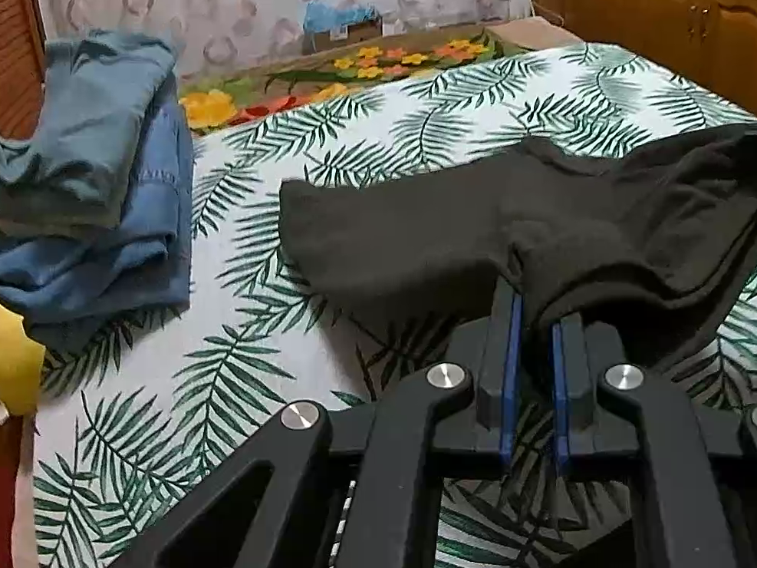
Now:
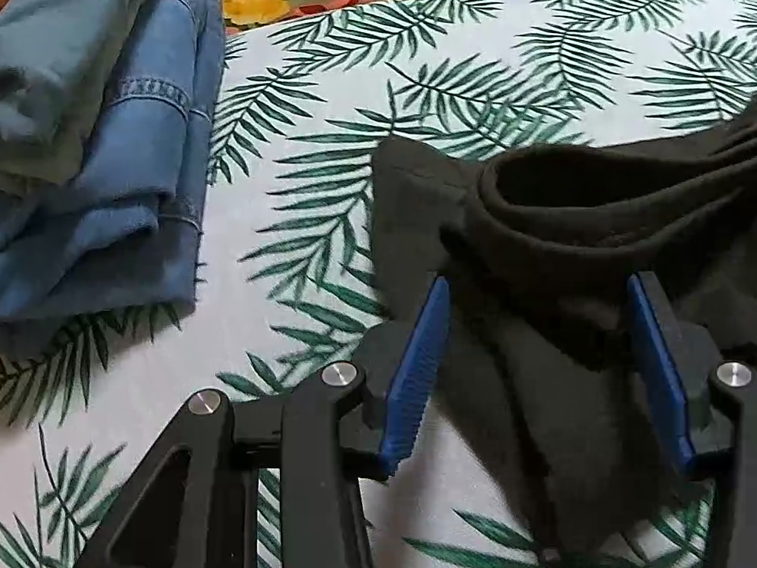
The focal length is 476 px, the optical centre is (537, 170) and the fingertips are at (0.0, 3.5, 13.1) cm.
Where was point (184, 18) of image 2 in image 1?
[168, 131]
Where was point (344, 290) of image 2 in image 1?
[278, 286]
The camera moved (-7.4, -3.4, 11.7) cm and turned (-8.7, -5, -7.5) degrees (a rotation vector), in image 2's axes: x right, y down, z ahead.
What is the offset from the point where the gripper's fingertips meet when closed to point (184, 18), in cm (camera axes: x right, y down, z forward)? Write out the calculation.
In image 1: (168, 131)
Lens distortion: too large to triangulate
Estimated depth ≈ 17.9 cm
Right of the camera ≈ -17.6 cm
Down from the camera ≈ -7.6 cm
Offset = (right, down, depth) - fingertips = (-17.6, -7.6, 17.9) - (0.0, 3.5, 13.1) = (-17.6, -11.1, 4.8) cm
Between the fingers? no
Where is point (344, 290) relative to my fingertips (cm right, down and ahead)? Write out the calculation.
In image 1: (278, 286)
Lens distortion: noticeable, but triangulation still works here
Without the rotation = (278, 286) rotated by (8.7, 5, 7.5) degrees = (326, 179)
Parallax in y = 179 - 290 = -111 px
Pixels from centre = 179 - 170 = 9 px
Depth = (focal length · move down - pixels from centre · move ahead) / parallax = (476 · (-3.4) - 9 · 11.7) / (-111) = (-1618.4 - 105.3) / (-111) = -1723.7 / (-111) = 15.5 cm
Right of the camera ≈ -6.8 cm
Down from the camera ≈ 4.2 cm
Offset = (right, down, depth) - fingertips = (-6.8, 4.2, 15.5) - (0.0, 3.5, 13.1) = (-6.8, 0.7, 2.4) cm
Between the fingers? no
